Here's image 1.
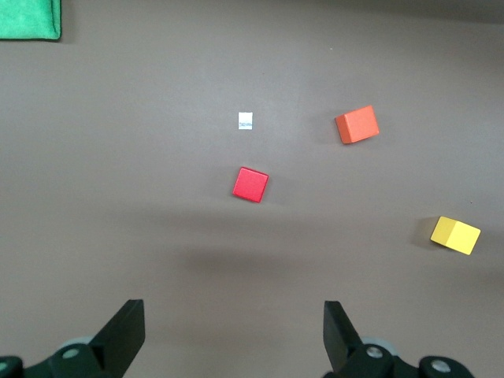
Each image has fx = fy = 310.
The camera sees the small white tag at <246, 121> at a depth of 53.3cm.
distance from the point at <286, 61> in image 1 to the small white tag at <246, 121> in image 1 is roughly 12.3cm
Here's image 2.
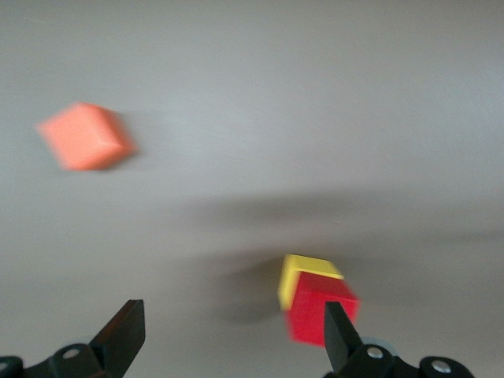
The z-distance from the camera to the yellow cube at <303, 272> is 32.2cm.
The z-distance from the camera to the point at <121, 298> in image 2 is 36.3cm.
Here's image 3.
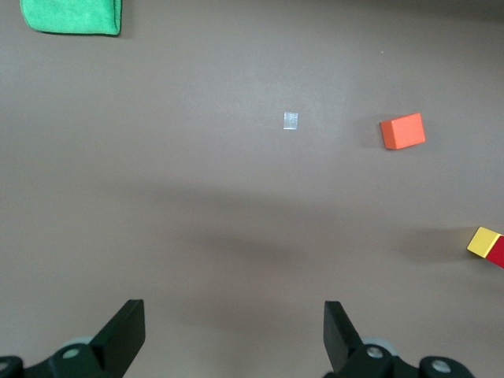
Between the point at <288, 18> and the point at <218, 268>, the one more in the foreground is the point at <288, 18>.
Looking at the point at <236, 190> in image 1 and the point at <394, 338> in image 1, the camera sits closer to the point at <236, 190> in image 1.
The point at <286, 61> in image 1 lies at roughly 52.1cm from the camera.
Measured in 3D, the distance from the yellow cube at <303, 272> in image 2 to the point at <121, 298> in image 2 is 21.9cm.
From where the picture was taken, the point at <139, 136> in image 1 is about 52.6cm away.
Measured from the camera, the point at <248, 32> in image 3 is 51.7cm away.
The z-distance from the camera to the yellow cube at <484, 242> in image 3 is 54.5cm.
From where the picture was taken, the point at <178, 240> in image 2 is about 35.4cm away.
